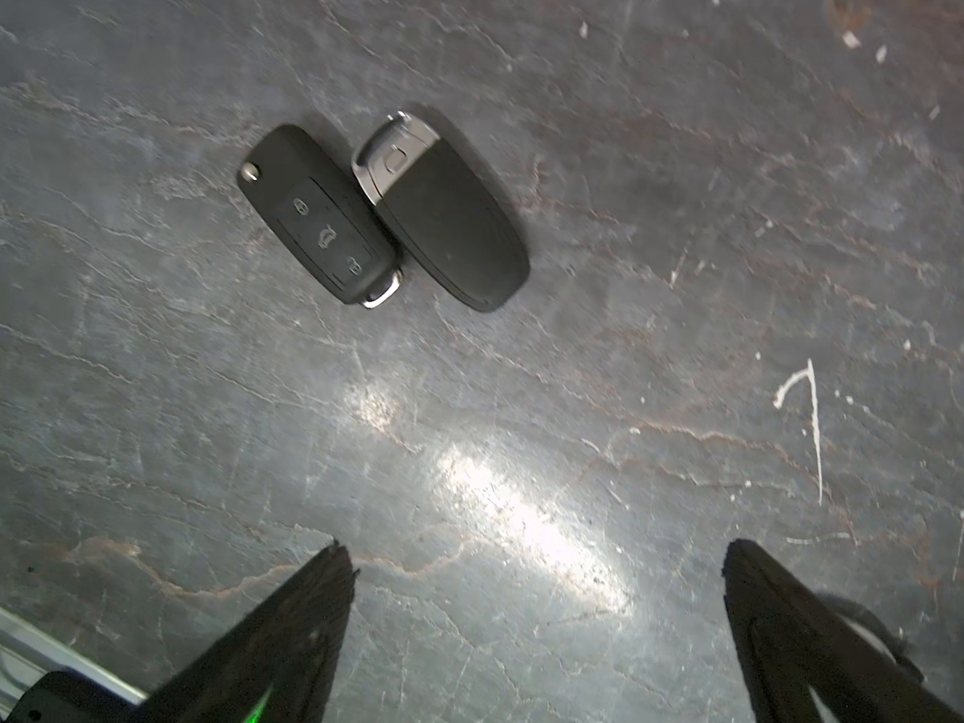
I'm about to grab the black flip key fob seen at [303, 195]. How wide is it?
Roughly 0.035 m.
